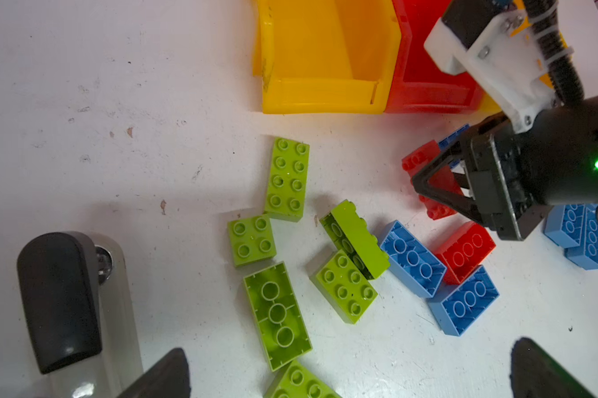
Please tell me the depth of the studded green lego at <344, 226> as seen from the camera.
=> 24.6 cm.
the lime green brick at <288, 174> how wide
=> 3.1 cm.
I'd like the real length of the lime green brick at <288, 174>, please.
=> 6.6 cm.
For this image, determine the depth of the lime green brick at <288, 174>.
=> 25.4 cm.
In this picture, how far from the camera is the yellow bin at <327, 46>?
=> 32.9 cm.
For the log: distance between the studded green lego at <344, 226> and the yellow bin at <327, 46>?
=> 19.6 cm.
